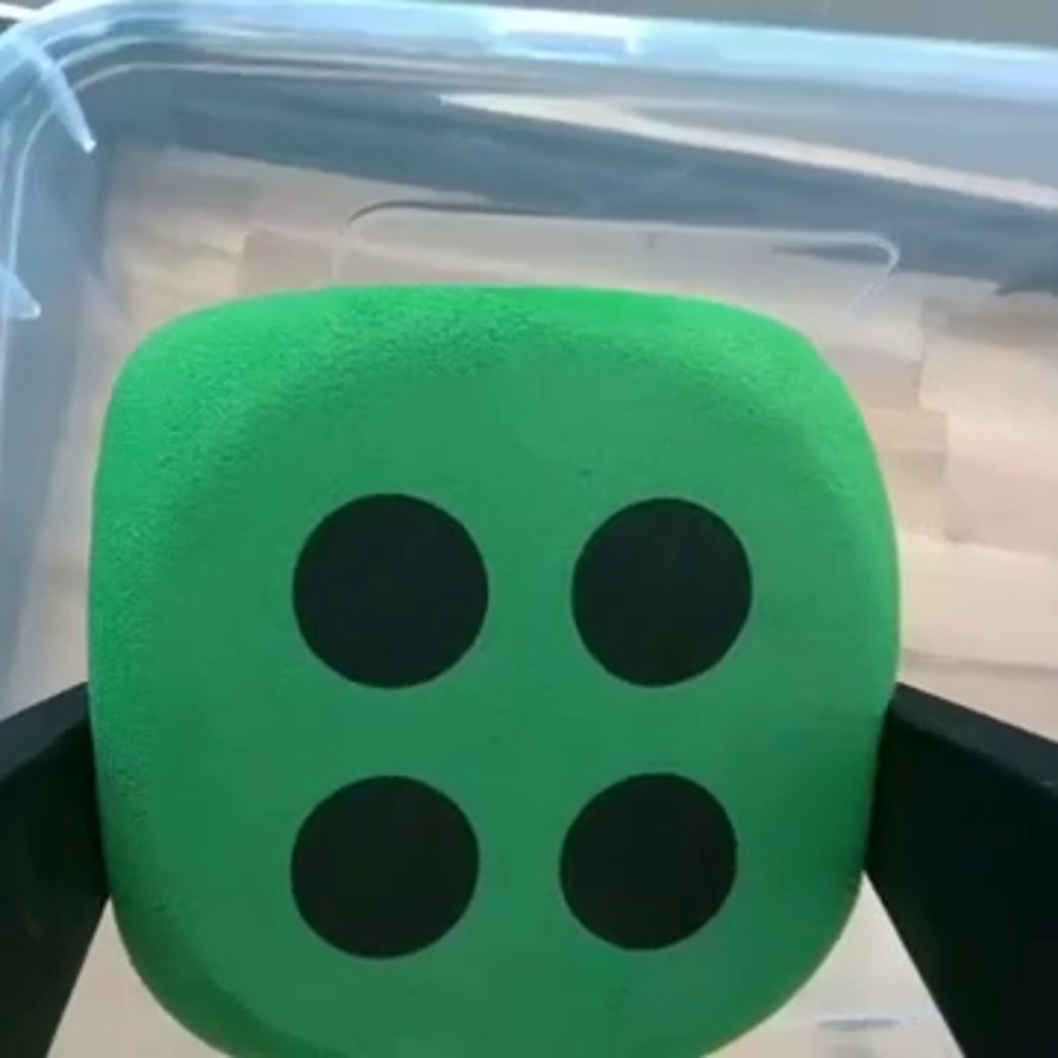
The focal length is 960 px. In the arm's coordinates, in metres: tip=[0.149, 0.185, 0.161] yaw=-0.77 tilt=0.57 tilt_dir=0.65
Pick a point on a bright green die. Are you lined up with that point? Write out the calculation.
Bright green die: at (489, 753)
Going straight down, the gripper lands at: (490, 702)
Error right in the image ≈ -0.004 m
Error up in the image ≈ -0.006 m
Image right, in the arm's axes = (cos(yaw), sin(yaw)) = (cos(-0.77), sin(-0.77)) = (0.718, -0.696)
Image up, in the arm's axes = (-sin(yaw), cos(yaw)) = (0.696, 0.718)
Move = error right * image right + error up * image up = -0.004 * (0.718, -0.696) + (-0.006) * (0.696, 0.718) = (-0.007, -0.002) m
New position = tip + move = (0.149, 0.185) + (-0.007, -0.002) = (0.142, 0.183) m
Length of the move = sqrt((-0.007)^2 + (-0.002)^2) = 0.007 m
Lined up (within 0.02 m)? 0.007 < 0.02, so yes
